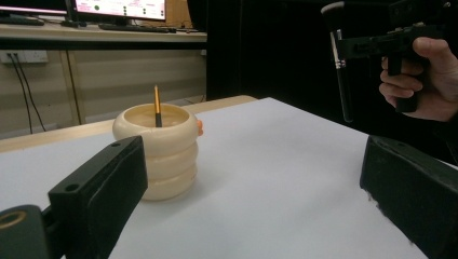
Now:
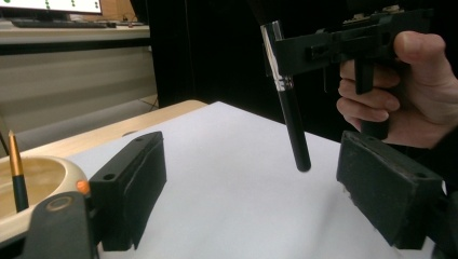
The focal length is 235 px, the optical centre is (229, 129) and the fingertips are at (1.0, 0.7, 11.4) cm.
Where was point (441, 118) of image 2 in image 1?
[453, 97]
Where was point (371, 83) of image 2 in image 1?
[399, 70]
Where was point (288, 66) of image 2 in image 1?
[343, 54]
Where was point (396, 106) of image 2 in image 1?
[420, 87]
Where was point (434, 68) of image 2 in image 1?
[443, 61]
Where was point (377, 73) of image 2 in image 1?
[405, 64]
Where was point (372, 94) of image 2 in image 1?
[401, 78]
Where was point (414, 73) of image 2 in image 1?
[432, 65]
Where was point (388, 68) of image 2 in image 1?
[414, 62]
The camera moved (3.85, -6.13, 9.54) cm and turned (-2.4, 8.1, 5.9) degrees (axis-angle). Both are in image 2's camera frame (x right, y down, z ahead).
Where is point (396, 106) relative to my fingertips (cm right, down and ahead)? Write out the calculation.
Same point in image 1: (420, 87)
Lens distortion: small
With the camera's turn undone = (420, 87) rotated by (2.4, -8.1, -5.9) degrees = (367, 65)
Shift in y = 65 - 106 = -41 px
Pixels from centre = 65 - 129 = -64 px
Depth = (focal length · move down - pixels from centre · move ahead) / shift = (235 · (-6.13) - (-64) · 9.54) / (-41) = (-1440.55 - (-610.56)) / (-41) = -829.99 / (-41) = 20.2 cm
Right of the camera ≈ 14.6 cm
Down from the camera ≈ -2.0 cm
Offset = (right, down, depth) - fingertips = (14.6, -2.0, 20.2) - (1.0, 0.7, 11.4) = (13.6, -2.7, 8.8) cm
Between the fingers? no
